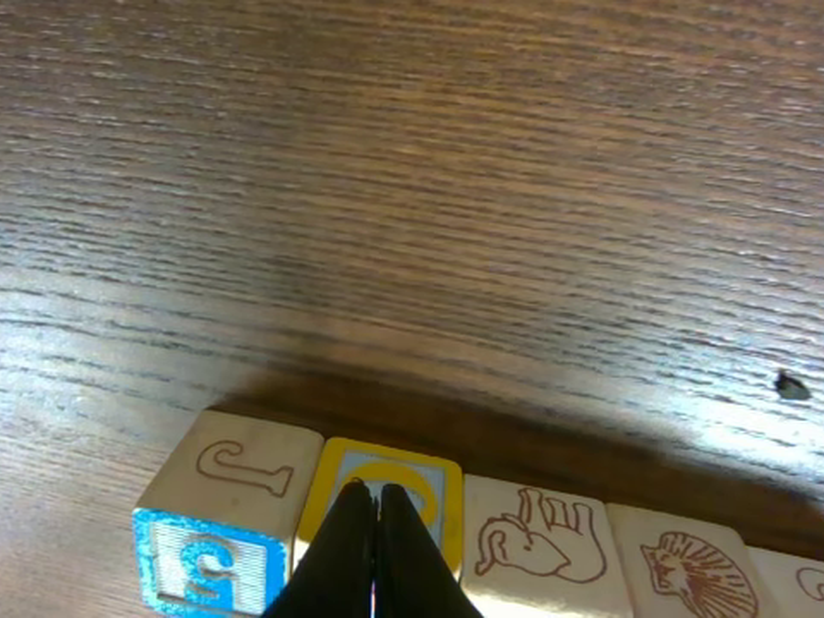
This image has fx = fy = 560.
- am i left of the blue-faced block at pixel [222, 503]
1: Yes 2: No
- 2
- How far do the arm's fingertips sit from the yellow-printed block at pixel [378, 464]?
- 18 mm
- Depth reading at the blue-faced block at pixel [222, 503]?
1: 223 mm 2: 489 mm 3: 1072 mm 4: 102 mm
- 4
